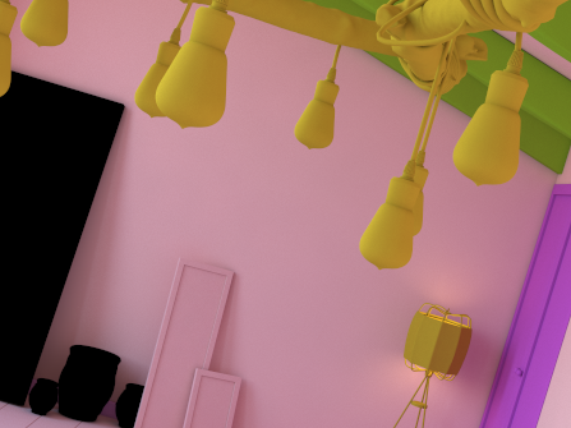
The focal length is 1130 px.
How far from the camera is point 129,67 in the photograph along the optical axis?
8.33 meters

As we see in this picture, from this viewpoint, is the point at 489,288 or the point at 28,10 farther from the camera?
the point at 489,288

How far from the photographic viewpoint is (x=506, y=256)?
8.26 meters

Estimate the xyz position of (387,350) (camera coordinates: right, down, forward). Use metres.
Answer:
(0.75, 1.01, 8.31)

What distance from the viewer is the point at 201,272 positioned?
8.23 meters

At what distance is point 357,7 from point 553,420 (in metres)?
3.39

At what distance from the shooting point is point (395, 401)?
27.3ft

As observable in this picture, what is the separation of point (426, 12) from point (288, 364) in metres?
6.50

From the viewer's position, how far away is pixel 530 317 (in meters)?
7.77

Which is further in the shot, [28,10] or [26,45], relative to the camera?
[26,45]

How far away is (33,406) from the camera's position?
787 centimetres

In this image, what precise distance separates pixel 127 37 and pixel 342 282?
236 cm

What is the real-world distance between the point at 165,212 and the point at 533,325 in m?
2.77

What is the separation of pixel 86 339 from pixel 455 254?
2758 millimetres

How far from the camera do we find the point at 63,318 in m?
8.39

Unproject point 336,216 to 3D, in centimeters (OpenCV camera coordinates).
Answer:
(38, 2, 830)

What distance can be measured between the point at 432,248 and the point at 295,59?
1701mm

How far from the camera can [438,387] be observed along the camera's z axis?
327 inches

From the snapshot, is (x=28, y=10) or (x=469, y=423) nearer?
(x=28, y=10)

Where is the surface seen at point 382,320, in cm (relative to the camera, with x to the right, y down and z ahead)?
(72, 78, 831)

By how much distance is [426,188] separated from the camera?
8.27 metres
